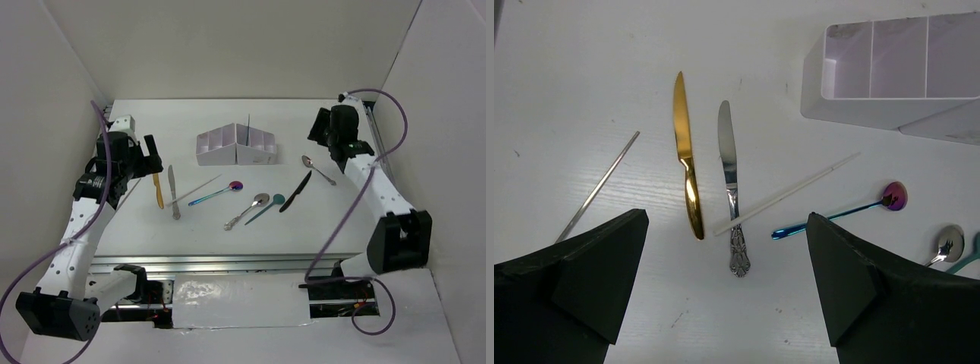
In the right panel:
Guess how far the thin silver stick at <598, 186> is from the lens.
36.2 centimeters
depth from camera for the white stick at <786, 193>
39.5 centimeters
What depth would a depth sensor at the camera report for the iridescent spoon at <851, 212>?
40.6 centimeters
For this image, determine the depth of the silver knife at <729, 170>.
38.8 centimeters
Find the depth of the spot at pixel <654, 257>.
36.6 centimeters
The spot at pixel <954, 86> vs the spot at pixel <817, 313>: is the first one nearer the camera?
yes
